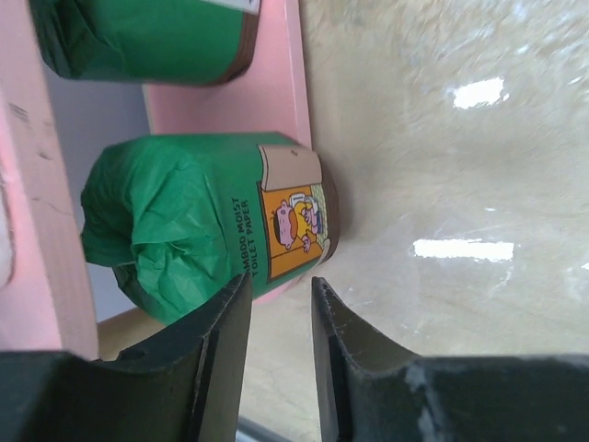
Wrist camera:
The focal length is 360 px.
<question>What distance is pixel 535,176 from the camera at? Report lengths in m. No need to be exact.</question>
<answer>~0.20 metres</answer>
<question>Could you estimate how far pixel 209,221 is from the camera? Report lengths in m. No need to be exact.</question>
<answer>~0.16 metres</answer>
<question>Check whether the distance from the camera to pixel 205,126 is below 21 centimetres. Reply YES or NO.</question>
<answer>NO</answer>
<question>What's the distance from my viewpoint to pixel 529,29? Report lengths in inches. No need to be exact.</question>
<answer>~7 inches</answer>
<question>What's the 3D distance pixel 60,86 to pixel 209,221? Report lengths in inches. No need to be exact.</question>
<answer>~13 inches</answer>
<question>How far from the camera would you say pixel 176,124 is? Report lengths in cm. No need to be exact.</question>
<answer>~34 centimetres</answer>
